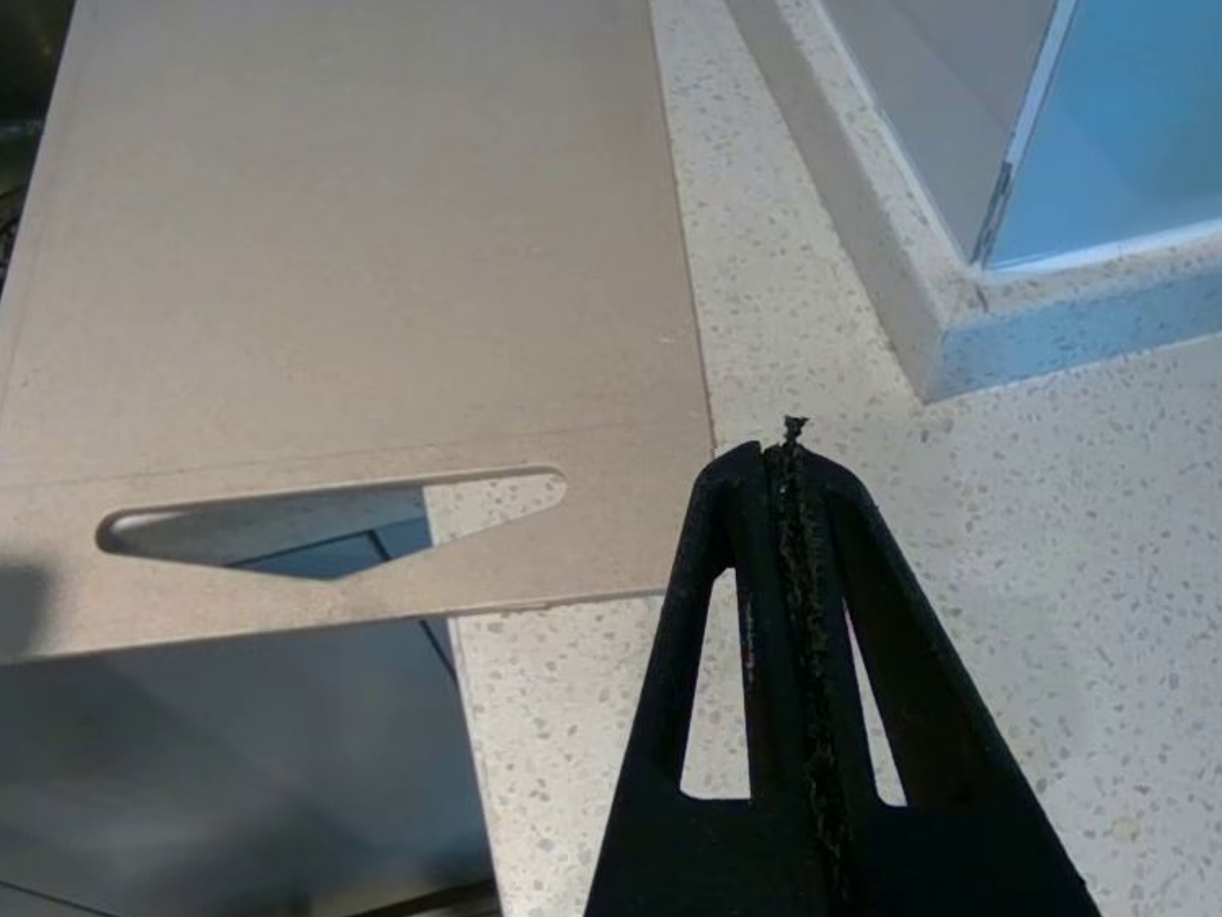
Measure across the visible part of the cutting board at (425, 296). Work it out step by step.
True size ≈ 26.0 cm
Edges: (8, 296), (690, 296)
Size in pixels = 690 − 8 = 682 px
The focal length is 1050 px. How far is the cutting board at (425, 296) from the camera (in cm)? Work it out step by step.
Depth = focal length × true size ÷ size in pixels = 1050 × 26.0 ÷ 682 = 40.0 cm
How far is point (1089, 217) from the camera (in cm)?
33.1
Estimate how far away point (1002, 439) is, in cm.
36.7
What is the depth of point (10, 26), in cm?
67.4
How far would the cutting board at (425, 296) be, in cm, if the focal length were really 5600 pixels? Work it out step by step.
Depth = focal length × true size ÷ size in pixels = 5600 × 26.0 ÷ 682 = 213.5 cm
